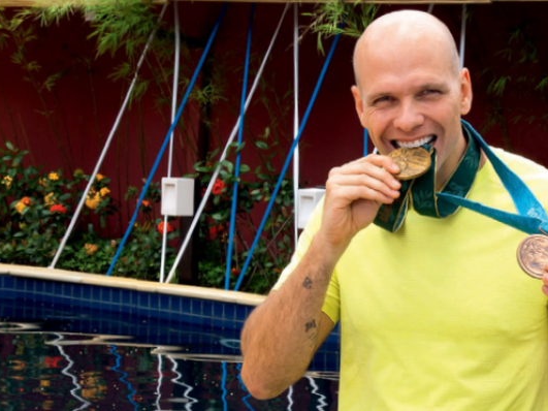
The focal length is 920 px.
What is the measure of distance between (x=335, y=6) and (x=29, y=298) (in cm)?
311

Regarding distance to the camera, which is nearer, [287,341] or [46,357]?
[287,341]

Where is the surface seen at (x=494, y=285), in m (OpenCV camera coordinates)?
(0.36, 0.13, 1.52)

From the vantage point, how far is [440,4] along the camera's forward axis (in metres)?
5.73

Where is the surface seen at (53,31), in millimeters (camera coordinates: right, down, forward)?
(-2005, -1578, 8347)

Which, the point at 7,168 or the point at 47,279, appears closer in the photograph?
the point at 47,279

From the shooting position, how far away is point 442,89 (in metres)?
1.55

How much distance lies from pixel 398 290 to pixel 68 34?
7198mm

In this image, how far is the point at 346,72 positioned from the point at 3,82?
11.6 feet

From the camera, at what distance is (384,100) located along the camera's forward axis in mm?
1573

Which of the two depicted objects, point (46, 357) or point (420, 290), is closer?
point (420, 290)

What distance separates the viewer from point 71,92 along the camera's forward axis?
8434 mm

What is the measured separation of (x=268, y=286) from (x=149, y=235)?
1.15m

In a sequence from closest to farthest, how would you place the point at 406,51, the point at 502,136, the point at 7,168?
the point at 406,51 → the point at 502,136 → the point at 7,168

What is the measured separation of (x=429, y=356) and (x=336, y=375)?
3.13m

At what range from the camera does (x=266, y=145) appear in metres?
6.52

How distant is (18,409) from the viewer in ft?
12.5

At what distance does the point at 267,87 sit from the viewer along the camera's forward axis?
7.12 meters

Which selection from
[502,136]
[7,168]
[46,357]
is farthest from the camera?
[7,168]

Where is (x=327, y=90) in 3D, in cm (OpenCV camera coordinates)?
(42, -89, 714)

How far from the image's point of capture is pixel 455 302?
1.53m

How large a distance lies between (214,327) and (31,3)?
2.89 meters

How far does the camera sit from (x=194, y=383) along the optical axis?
433 centimetres
